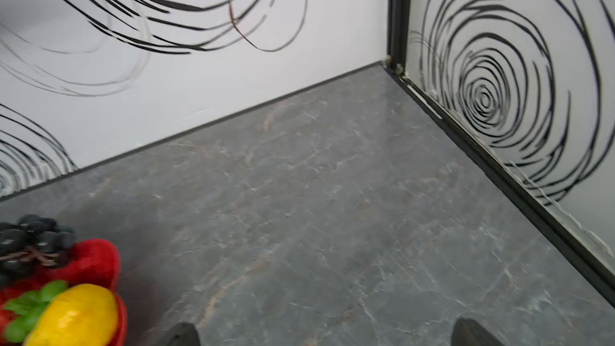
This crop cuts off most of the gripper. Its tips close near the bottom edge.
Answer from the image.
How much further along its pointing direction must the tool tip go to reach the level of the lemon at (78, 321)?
9.1 centimetres
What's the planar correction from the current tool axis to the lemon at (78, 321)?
left by 19.7 centimetres, down by 11.2 centimetres
